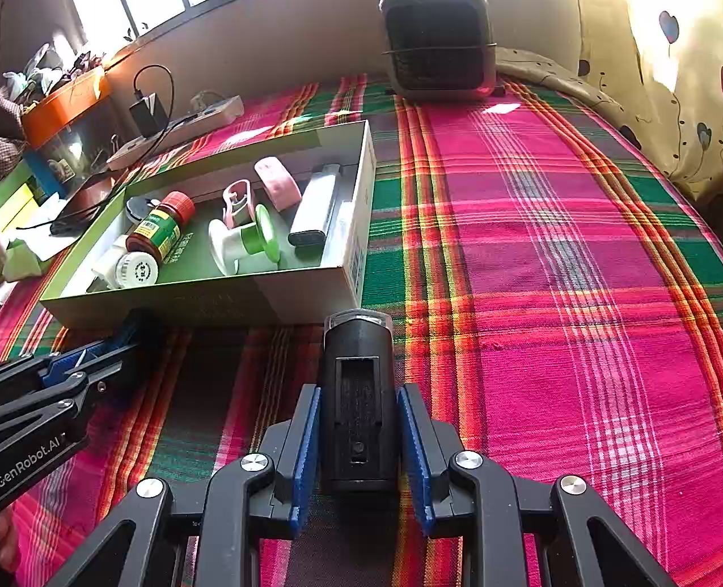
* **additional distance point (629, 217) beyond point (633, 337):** 4.8 cm
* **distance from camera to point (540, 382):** 12.0 cm
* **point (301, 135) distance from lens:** 23.3 cm
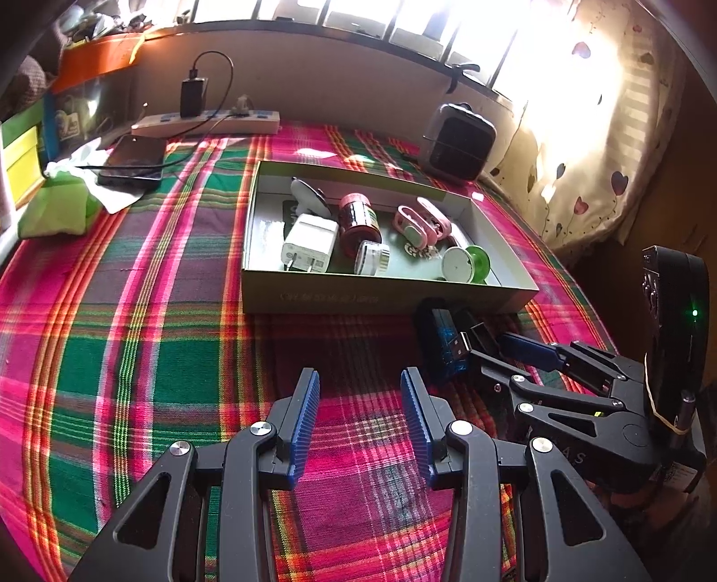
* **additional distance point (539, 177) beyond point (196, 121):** 21.6 cm
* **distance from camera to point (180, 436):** 10.1 cm
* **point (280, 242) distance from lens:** 20.0 cm
